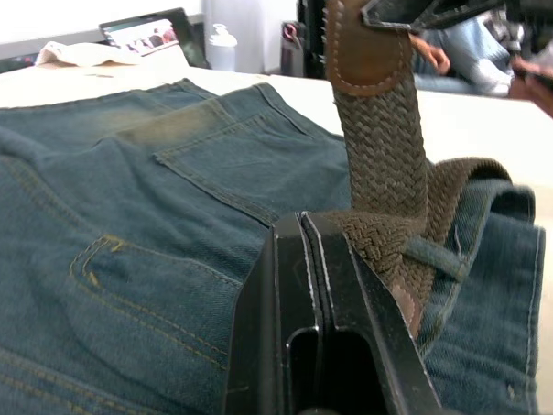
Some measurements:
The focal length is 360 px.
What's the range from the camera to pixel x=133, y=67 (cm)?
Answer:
60.3 cm.
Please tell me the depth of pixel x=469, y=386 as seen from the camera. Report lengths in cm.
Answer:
14.7 cm.
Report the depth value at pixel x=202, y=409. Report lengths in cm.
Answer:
13.0 cm.
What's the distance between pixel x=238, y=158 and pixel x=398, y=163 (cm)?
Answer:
18.8 cm.
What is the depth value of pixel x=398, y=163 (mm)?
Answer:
143 mm.
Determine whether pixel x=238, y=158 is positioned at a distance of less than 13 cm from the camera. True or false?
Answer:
False.
